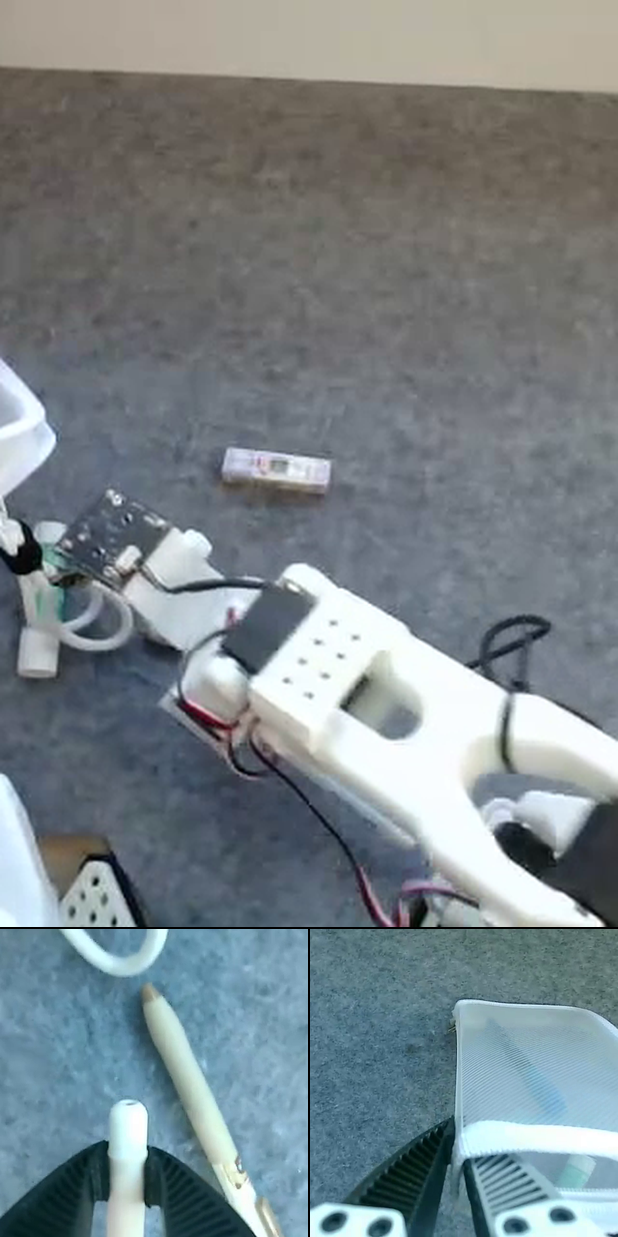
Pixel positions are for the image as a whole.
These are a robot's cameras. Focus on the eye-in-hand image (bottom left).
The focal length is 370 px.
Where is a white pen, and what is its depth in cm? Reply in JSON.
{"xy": [126, 1126], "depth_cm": 11.7}
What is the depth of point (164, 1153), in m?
0.122
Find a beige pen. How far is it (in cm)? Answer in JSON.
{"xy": [200, 1108], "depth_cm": 13.2}
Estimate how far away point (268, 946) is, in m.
0.122
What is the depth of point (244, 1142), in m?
0.138
